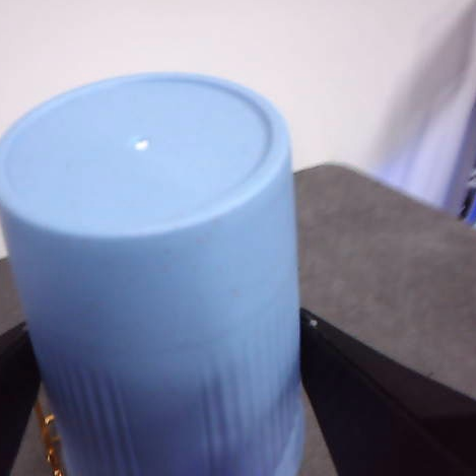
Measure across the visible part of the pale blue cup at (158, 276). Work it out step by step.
Physical size: about 5.6 cm
Endpoints: (16, 282), (296, 271)
Apparent size = sqrt((296 - 16)^2 + (282 - 271)^2) = 280 px
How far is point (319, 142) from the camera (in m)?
1.033
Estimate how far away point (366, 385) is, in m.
0.093
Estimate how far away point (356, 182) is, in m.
1.040
